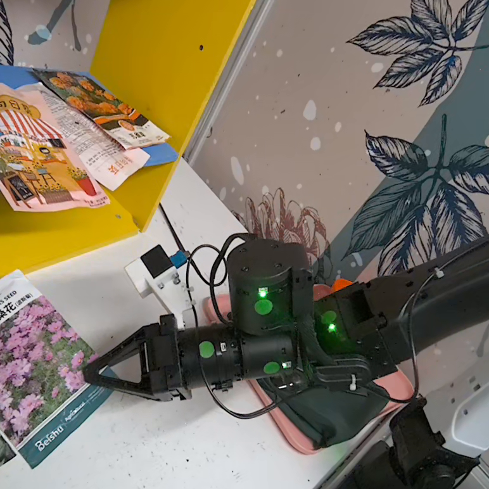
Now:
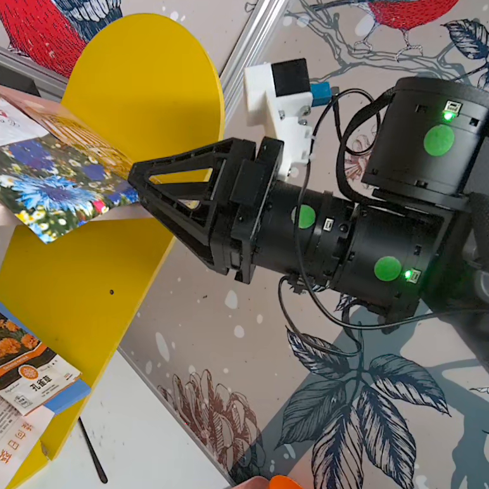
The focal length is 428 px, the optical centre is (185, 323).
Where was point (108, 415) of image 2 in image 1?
[187, 215]
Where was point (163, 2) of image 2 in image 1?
out of view
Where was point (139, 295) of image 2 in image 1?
[227, 45]
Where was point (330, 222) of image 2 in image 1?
moved
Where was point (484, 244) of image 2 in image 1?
moved
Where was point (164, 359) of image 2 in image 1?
[238, 183]
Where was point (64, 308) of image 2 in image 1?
[156, 74]
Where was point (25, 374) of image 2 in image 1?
[123, 125]
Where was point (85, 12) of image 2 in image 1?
out of view
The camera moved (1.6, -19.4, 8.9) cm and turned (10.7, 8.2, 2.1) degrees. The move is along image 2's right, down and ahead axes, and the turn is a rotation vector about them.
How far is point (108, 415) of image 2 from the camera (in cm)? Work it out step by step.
Same point in image 1: (187, 215)
Lens distortion: small, but non-square pixels can throw off triangulation
Depth ~ 77.2 cm
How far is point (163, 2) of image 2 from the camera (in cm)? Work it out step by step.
Same point in image 1: out of view, so can't triangulate
Depth ~ 63.8 cm
